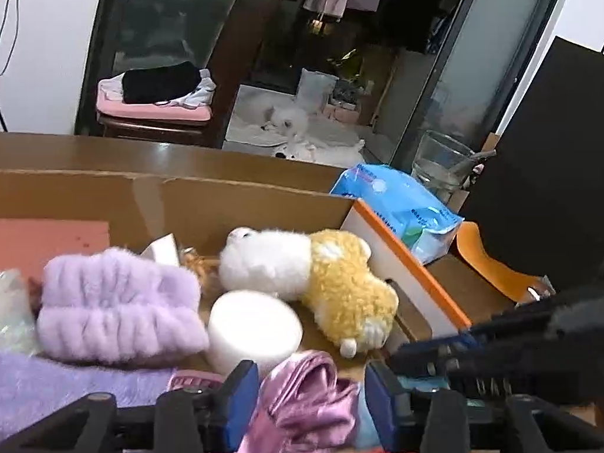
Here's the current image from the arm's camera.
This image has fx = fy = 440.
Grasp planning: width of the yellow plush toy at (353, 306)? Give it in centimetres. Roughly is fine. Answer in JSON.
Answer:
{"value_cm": 5}
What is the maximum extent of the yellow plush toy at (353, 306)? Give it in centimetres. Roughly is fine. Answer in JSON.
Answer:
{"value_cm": 10}
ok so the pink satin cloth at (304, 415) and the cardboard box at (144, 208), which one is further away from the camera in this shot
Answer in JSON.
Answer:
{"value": "cardboard box"}
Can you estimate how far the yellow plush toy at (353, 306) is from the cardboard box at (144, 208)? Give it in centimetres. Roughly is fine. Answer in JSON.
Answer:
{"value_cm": 17}
